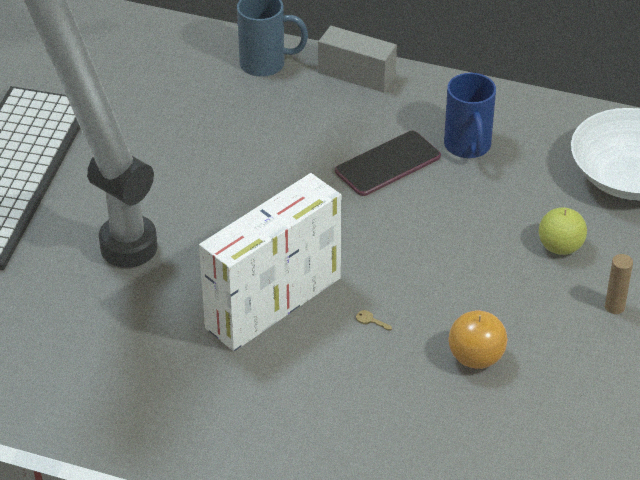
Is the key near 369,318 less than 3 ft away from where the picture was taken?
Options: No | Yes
No

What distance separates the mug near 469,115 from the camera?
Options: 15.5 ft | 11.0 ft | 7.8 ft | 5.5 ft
7.8 ft

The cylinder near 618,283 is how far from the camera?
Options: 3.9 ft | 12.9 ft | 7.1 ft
7.1 ft

